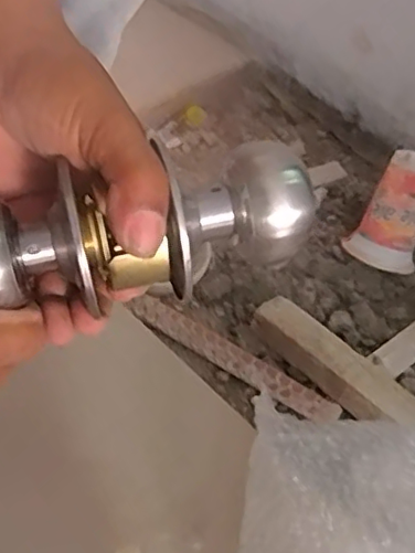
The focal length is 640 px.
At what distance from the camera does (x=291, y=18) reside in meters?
0.71

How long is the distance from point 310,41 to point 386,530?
529mm

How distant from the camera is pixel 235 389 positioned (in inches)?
19.80

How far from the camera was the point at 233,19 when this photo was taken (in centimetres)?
77.3

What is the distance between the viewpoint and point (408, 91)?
0.66 meters

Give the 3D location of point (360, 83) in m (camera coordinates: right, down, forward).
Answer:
(0.156, -0.197, 0.690)

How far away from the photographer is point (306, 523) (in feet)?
1.10

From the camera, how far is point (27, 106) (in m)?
0.26

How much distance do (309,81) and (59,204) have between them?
1.718 ft

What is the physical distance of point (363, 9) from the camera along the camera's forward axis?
649 mm

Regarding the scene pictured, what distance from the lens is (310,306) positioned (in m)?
0.56

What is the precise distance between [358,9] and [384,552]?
516 mm

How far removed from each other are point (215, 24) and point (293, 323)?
0.45 meters

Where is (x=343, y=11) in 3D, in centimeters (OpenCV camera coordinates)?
(13.3, -25.9, 66.4)

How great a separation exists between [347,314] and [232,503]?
216mm

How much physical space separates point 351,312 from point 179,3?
47.8 cm

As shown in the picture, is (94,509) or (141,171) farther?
(94,509)

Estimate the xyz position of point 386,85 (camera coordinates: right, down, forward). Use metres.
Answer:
(0.178, -0.189, 0.670)

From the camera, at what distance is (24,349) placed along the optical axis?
0.27 meters
